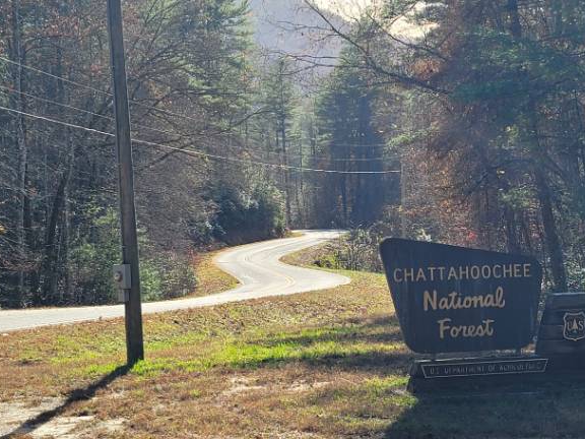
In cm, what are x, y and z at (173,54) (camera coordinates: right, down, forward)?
(-460, -637, 3101)

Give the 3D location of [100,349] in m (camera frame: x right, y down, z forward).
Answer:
(-3.72, 2.50, 15.58)

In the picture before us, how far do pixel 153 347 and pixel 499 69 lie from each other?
10387 millimetres

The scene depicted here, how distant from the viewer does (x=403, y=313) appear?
8731mm

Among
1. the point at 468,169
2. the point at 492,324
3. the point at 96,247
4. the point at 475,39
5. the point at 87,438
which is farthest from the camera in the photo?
the point at 96,247

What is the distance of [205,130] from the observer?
32.6 meters

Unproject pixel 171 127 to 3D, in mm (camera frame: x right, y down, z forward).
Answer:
(-4856, -3681, 32202)

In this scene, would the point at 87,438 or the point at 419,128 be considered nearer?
the point at 87,438

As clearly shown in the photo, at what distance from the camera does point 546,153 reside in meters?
19.0

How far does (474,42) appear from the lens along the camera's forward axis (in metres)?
19.3

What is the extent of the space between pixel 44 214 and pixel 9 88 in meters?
6.65

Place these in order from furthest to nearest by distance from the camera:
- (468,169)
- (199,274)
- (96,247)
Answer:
(199,274) → (96,247) → (468,169)

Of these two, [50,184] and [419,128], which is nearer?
[419,128]

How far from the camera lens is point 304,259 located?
53158 mm

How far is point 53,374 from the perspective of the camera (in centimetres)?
1111

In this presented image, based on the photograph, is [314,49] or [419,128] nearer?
[314,49]

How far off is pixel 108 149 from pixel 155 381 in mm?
23464

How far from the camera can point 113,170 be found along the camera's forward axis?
108 feet

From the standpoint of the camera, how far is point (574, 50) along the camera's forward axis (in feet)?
60.8

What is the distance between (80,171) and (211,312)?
13110 millimetres

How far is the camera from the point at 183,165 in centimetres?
3357

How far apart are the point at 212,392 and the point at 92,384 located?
5.97 feet

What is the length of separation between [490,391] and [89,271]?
969 inches
